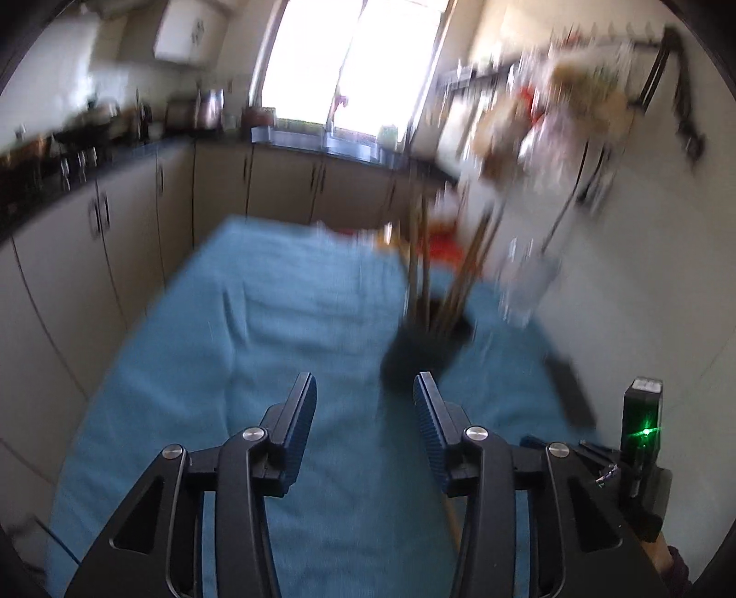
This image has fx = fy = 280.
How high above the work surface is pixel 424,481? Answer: Its height is 0 mm.
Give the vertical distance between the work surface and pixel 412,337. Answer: It's 83 mm up.
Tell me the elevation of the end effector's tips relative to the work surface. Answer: The drop is 152 mm.
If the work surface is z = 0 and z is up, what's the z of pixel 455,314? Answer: Its height is 95 mm.
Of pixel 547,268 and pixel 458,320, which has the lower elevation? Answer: It's pixel 458,320.
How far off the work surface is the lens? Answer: It's 254 mm up.
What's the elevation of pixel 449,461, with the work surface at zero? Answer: Its height is 186 mm.
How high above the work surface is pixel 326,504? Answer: Its height is 0 mm.
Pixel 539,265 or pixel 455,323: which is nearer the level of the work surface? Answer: It's pixel 455,323.
